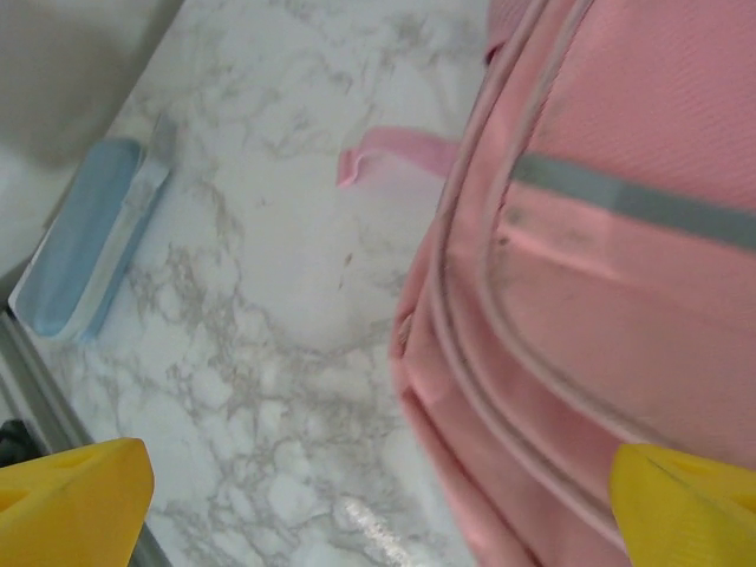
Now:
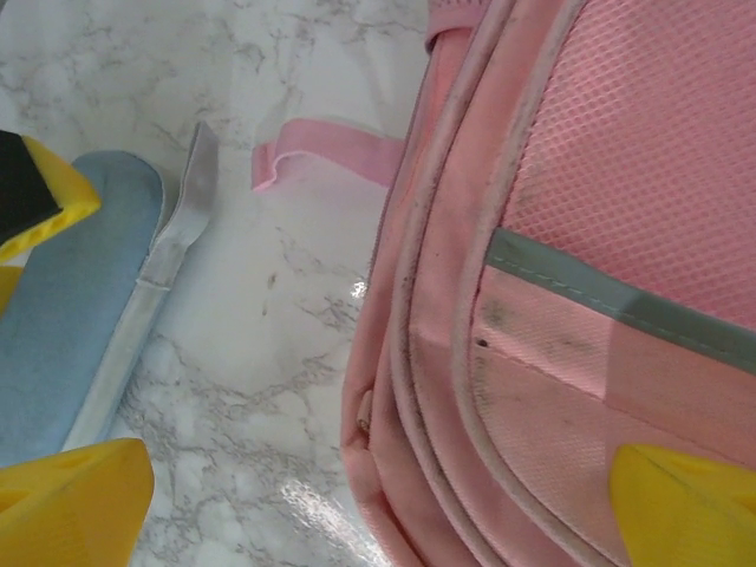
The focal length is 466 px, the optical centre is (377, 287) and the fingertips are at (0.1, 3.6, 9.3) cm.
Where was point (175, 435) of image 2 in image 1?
[260, 386]
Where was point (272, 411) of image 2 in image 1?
[342, 366]
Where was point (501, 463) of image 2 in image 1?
[512, 331]
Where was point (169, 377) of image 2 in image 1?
[258, 338]
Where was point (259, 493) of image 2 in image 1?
[326, 434]
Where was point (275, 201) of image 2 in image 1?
[355, 195]
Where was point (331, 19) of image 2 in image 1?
[409, 50]
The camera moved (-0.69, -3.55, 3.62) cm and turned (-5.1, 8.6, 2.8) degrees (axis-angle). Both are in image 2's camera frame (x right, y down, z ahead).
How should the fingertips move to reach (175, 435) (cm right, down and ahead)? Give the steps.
In image 1: (260, 386)
Lens distortion: small
Without the rotation = (260, 386) rotated by (5.1, -8.6, -2.8) degrees = (189, 355)
Shift in y = 355 - 435 = -80 px
Pixels from centre = 355 - 287 = 68 px
Depth = (focal length × move down - pixels from centre × move ahead) / shift = (466 × (-3.55) - 68 × 3.62) / (-80) = (-1654.3 - 246.16) / (-80) = -1900.46 / (-80) = 23.8 cm
Right of the camera = (x - centre x) × depth / focal length = (175 - 377) × 23.8 / 466 = -10.3 cm
Down from the camera = (y - centre y) × depth / focal length = (435 - 287) × 23.8 / 466 = 7.6 cm
From the fingertips = (right, down, depth) - fingertips = (-10.3, 7.6, 23.8) - (0.1, 3.6, 9.3) = (-10.4, 4.0, 14.5) cm
If I closed now, would that point be between the fingertips? no
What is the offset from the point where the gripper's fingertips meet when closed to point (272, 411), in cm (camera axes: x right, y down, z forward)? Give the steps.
In image 1: (342, 366)
Lens distortion: small
Without the rotation = (342, 366) rotated by (5.1, -8.6, -2.8) degrees = (274, 328)
Shift in y = 328 - 411 = -83 px
Pixels from centre = 328 - 287 = 41 px
Depth = (focal length × move down - pixels from centre × move ahead) / shift = (466 × (-3.55) - 41 × 3.62) / (-83) = (-1654.3 - 148.42) / (-83) = -1802.72 / (-83) = 21.7 cm
Right of the camera = (x - centre x) × depth / focal length = (272 - 377) × 21.7 / 466 = -4.9 cm
Down from the camera = (y - centre y) × depth / focal length = (411 - 287) × 21.7 / 466 = 5.8 cm
From the fingertips = (right, down, depth) - fingertips = (-4.9, 5.8, 21.7) - (0.1, 3.6, 9.3) = (-5.0, 2.2, 12.4) cm
If I closed now, would that point be between the fingertips? no
